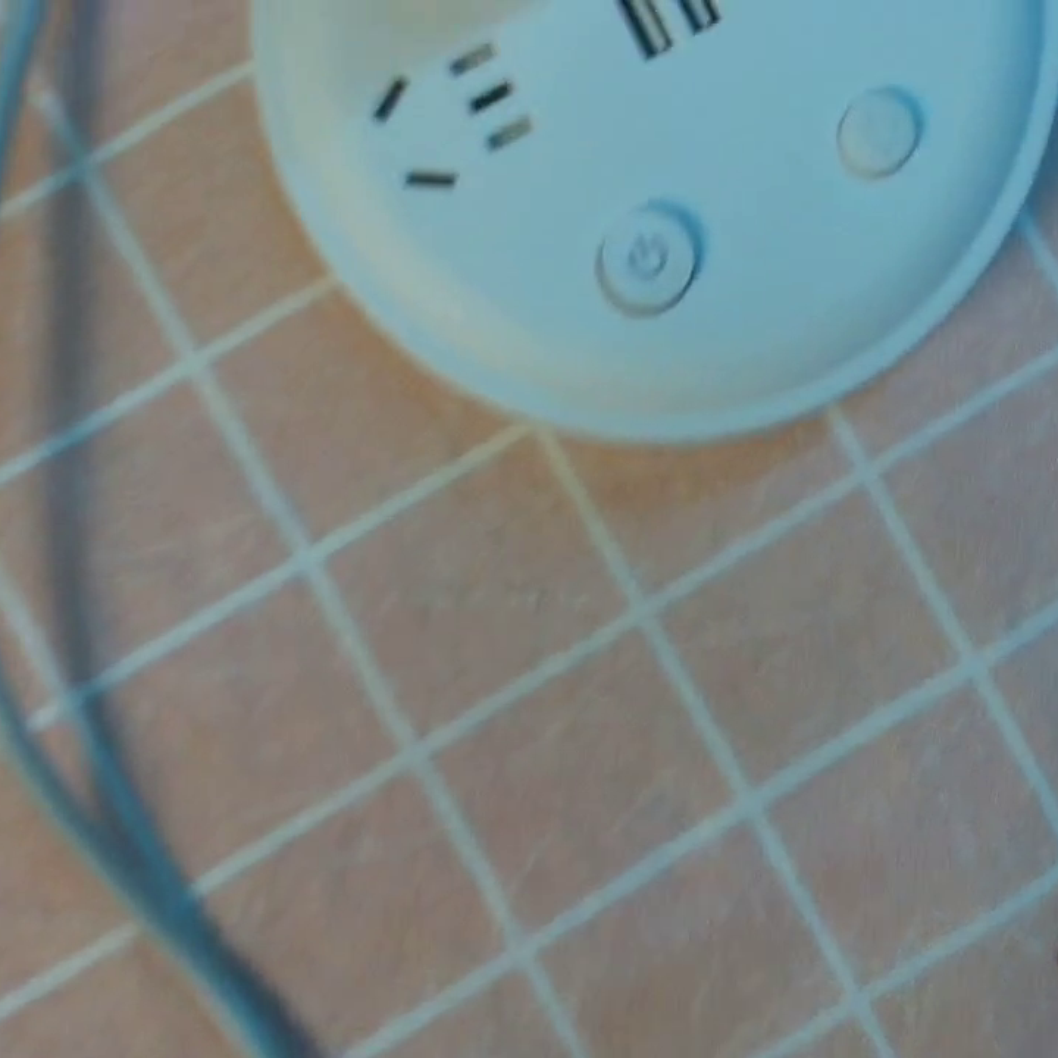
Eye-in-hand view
[request] For this image, determine the depth of the plain button at x=879, y=130.
a. 21 centimetres b. 39 centimetres
[reply] a
[request] I'd like the distance from the camera to the power button at x=645, y=260.
a. 21 centimetres b. 10 centimetres
[reply] a
[request] Using depth, how far is the power button at x=645, y=260 from the plain button at x=879, y=130?
a. 7 centimetres b. 11 centimetres c. 3 centimetres d. 4 centimetres
[reply] d
